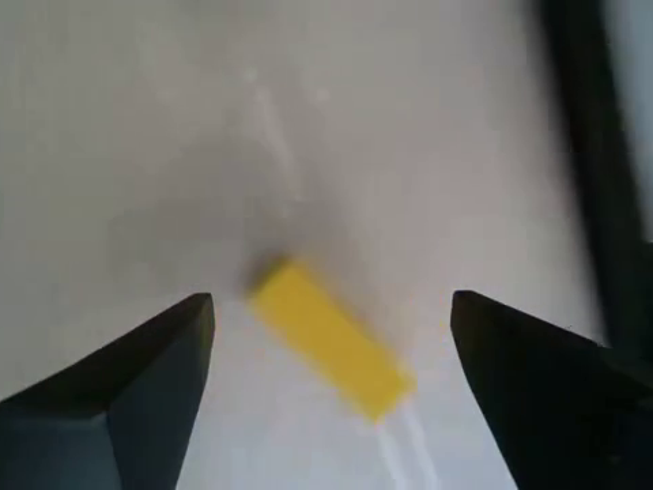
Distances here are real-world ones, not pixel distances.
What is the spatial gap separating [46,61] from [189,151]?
58 millimetres

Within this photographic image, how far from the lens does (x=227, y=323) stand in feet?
0.576

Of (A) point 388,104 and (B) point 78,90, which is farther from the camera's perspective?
(A) point 388,104

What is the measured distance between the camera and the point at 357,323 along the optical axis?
7.41 inches

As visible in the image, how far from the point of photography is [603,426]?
0.212ft

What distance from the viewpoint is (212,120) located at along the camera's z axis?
0.164 m

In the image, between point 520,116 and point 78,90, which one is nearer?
point 78,90

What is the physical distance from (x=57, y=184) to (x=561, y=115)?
20.4 centimetres

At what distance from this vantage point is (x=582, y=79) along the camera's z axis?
18.4 cm

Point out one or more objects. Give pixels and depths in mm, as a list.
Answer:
- small yellow block (331, 338): 176 mm

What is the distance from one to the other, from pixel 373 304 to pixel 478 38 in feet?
0.376

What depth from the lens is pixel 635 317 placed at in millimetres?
208

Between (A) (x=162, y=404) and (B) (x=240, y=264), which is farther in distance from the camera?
(B) (x=240, y=264)

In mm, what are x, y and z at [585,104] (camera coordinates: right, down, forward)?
(104, -57, 187)

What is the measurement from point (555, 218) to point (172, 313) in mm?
177

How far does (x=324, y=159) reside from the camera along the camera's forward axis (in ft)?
0.577

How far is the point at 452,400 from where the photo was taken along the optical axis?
0.204m

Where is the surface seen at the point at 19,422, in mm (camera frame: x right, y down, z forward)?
(-30, 17, 40)
